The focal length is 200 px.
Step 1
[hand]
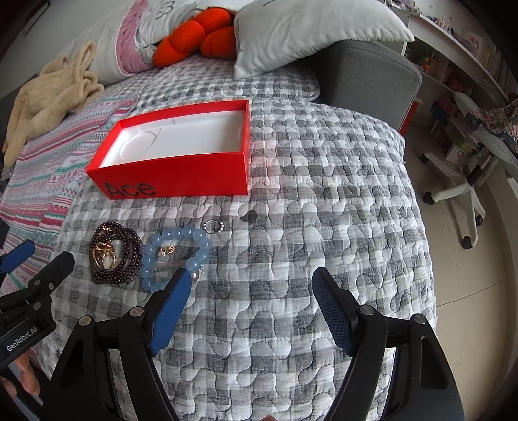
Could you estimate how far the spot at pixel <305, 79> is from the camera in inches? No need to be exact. 15 in.
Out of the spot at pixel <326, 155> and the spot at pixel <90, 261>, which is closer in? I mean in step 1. The spot at pixel <90, 261>.
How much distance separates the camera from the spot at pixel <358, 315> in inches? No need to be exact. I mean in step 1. 3 in.
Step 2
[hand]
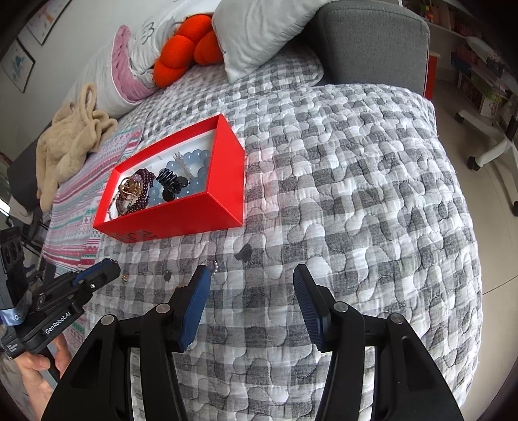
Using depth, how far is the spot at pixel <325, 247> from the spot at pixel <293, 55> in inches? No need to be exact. 17 in.
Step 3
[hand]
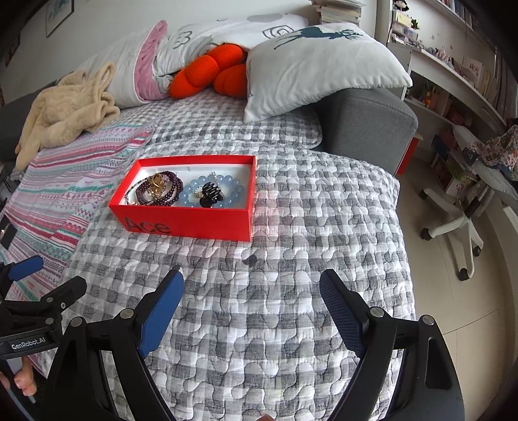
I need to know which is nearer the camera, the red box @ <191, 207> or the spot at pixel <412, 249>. The red box @ <191, 207>.
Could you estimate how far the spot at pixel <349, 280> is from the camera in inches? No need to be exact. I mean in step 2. 5 in.
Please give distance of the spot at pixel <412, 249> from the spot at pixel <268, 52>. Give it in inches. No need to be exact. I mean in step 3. 35 in.
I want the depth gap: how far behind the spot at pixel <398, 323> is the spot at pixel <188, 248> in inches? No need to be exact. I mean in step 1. 5 in.
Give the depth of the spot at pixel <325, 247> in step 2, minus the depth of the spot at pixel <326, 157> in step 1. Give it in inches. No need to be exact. -3 in.
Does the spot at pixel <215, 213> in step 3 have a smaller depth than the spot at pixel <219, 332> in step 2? No.
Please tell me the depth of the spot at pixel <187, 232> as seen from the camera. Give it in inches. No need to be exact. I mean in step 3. 9 in.
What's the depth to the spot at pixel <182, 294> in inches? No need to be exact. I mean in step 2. 3 in.
